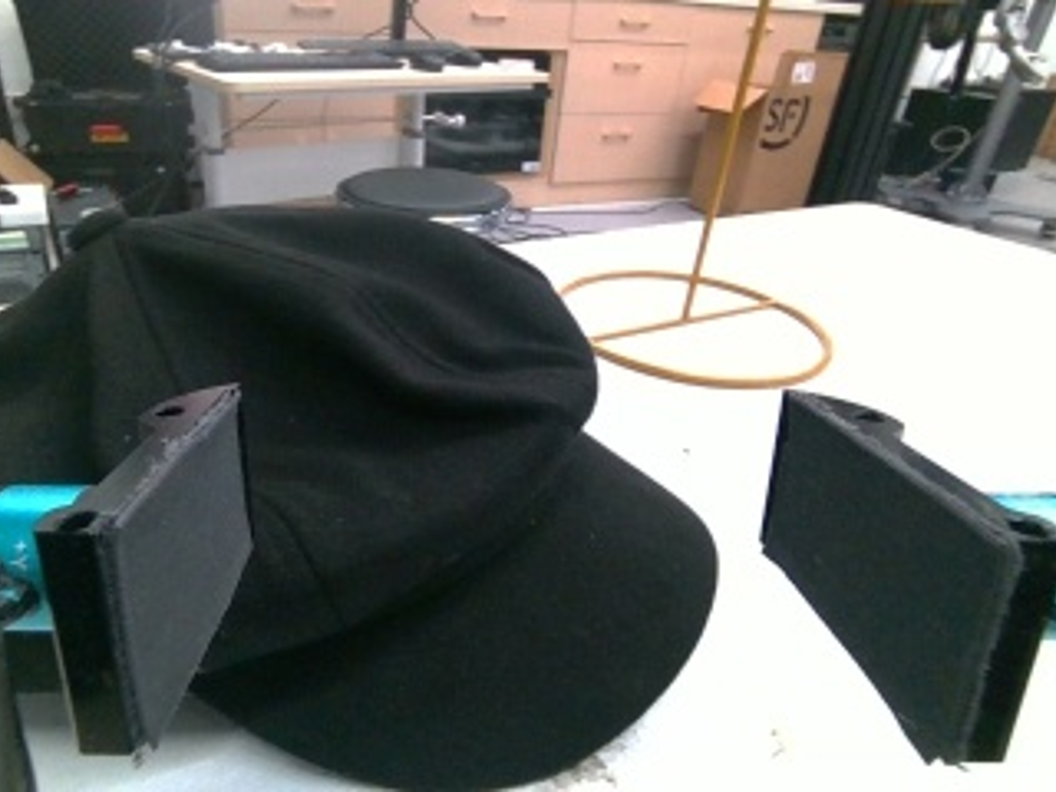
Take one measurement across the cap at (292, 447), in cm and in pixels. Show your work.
Real size ≈ 15.5 cm
Opposite edges: (204, 697), (376, 212)
Size in the image = sqrt((376 - 204)^2 + (697 - 212)^2) = 515 px
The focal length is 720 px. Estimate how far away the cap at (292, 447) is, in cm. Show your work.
Depth = focal length * real size / size in the image = 720 * 15.5 / 515 = 21.7 cm
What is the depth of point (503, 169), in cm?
292.7
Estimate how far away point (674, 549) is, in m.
0.23
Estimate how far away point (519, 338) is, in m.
0.23
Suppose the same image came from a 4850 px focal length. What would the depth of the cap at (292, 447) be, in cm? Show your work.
Depth = focal length * real size / size in the image = 4850 * 15.5 / 515 = 146.0 cm
